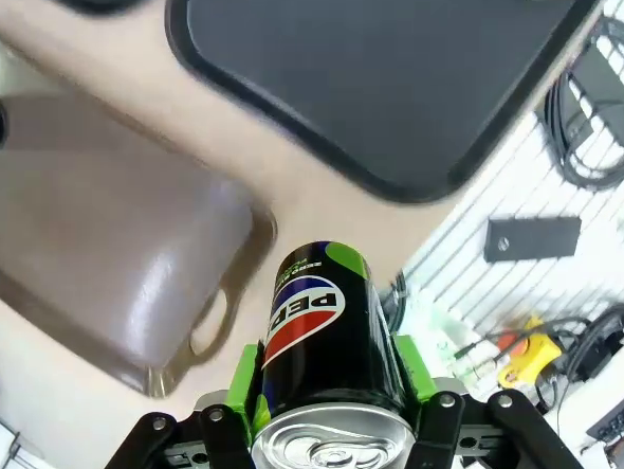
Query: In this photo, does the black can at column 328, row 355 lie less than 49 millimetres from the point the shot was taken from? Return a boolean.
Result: False
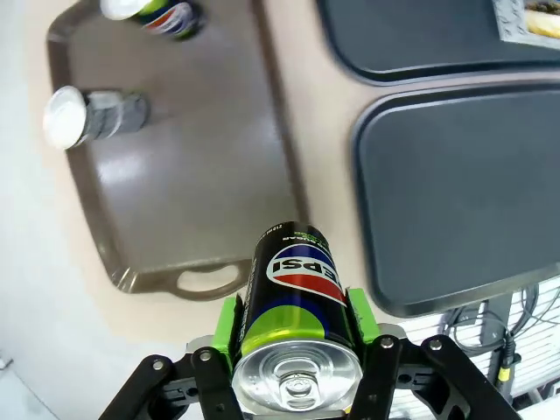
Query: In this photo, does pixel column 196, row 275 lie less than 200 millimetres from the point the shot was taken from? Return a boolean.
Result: False
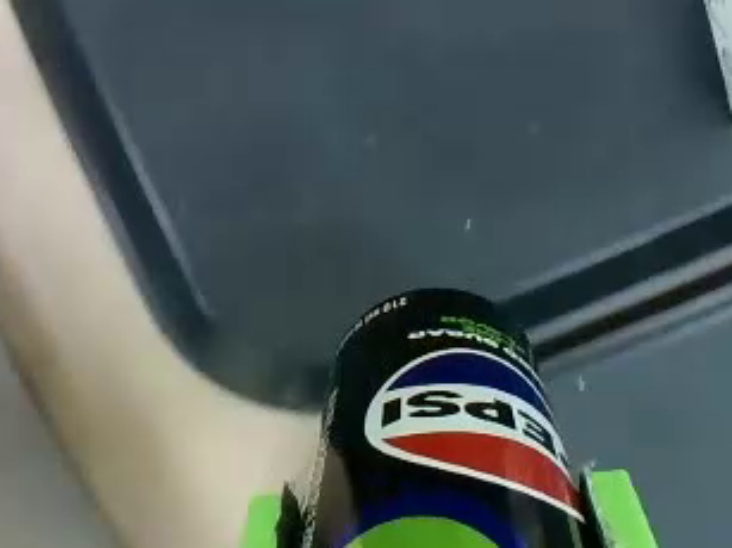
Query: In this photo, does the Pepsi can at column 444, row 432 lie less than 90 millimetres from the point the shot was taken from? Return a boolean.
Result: False
